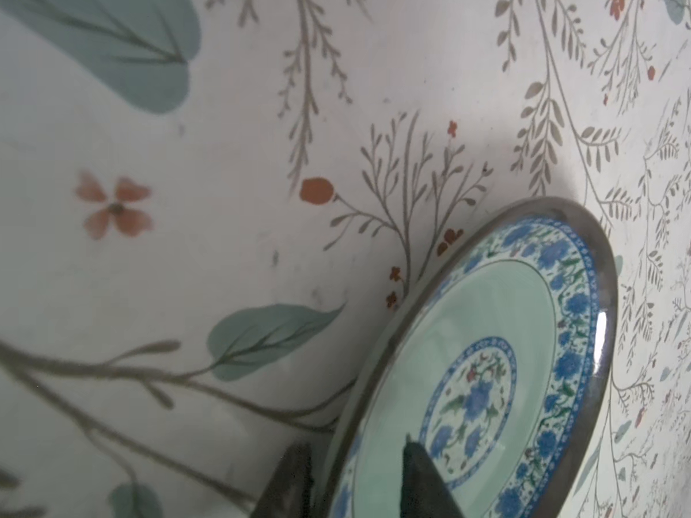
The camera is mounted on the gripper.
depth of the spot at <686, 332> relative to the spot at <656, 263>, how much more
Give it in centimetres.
9.3
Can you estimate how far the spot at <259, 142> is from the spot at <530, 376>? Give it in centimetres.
13.1
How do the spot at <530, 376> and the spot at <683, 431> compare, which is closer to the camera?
spot at <530, 376>
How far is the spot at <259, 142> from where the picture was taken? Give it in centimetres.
7.4
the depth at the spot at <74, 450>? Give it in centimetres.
6.9
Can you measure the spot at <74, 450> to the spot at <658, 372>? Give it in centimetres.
37.9
